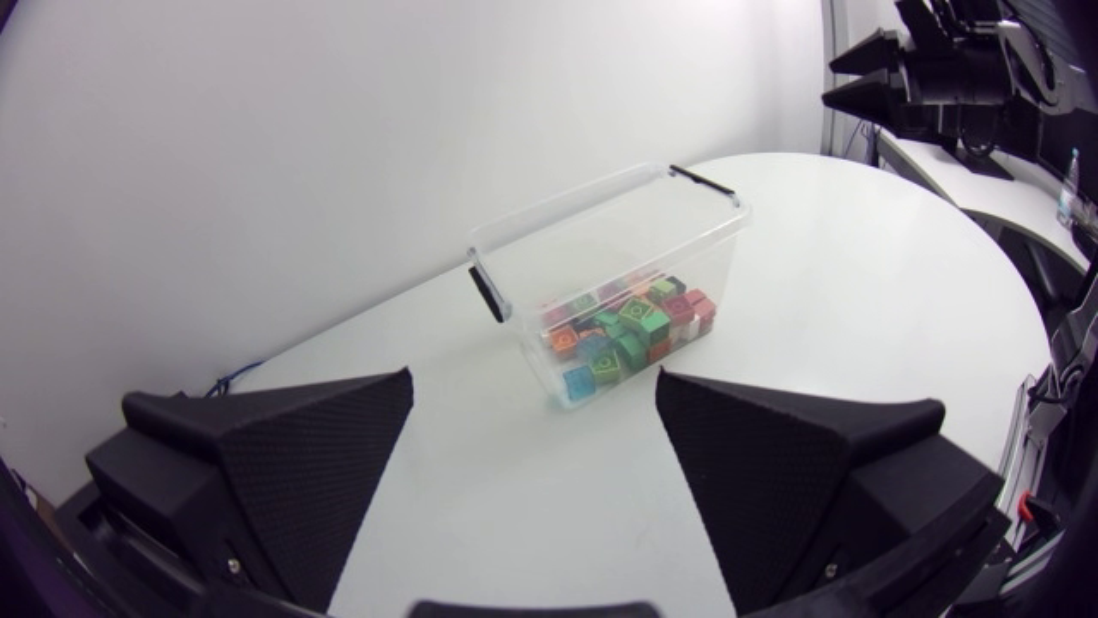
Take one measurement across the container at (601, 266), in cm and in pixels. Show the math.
True span ≈ 23.0 cm
Edges: (581, 187), (669, 352)
Span in the image = sqrt((669 - 581)^2 + (352 - 187)^2) = 187 px
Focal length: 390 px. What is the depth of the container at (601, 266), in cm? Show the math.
Depth = focal length * true span / span in the image = 390 * 23.0 / 187 = 48.0 cm
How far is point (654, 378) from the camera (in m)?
0.435
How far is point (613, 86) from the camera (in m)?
0.703
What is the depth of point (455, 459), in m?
0.405
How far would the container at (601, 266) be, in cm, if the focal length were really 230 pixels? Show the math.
Depth = focal length * true span / span in the image = 230 * 23.0 / 187 = 28.3 cm
